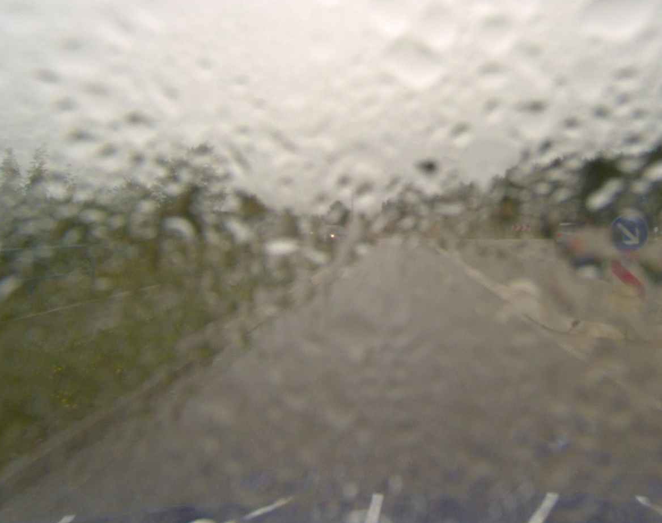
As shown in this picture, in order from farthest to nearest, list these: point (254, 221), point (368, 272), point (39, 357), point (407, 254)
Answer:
point (254, 221), point (407, 254), point (368, 272), point (39, 357)

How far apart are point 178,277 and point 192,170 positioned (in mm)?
13760

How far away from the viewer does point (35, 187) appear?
13517 mm

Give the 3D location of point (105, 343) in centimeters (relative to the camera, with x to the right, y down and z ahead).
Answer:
(-294, 107, 721)

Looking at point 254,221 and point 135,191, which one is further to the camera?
point 254,221

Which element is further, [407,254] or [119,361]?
[407,254]

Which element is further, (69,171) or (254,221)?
(254,221)

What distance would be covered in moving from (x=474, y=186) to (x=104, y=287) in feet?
72.3

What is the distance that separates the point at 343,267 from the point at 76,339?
1446 centimetres

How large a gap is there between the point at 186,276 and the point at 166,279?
1395mm

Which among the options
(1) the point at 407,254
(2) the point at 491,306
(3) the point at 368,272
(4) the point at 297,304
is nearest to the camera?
(2) the point at 491,306

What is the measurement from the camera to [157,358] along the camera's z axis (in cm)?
669

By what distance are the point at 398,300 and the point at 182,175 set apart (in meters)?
20.1

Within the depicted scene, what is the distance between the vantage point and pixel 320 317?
10.2 metres

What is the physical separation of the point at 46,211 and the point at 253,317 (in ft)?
24.5

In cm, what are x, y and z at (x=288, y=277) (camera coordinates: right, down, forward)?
(-103, 39, 1371)

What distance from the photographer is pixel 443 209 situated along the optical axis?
49139 mm

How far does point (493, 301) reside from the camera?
37.8 ft

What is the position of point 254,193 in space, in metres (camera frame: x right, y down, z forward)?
(-9.88, -9.15, 69.69)

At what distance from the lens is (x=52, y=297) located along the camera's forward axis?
11.0 m

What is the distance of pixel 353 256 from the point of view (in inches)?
1069

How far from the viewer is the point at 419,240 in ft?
131

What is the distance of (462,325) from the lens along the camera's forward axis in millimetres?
8996
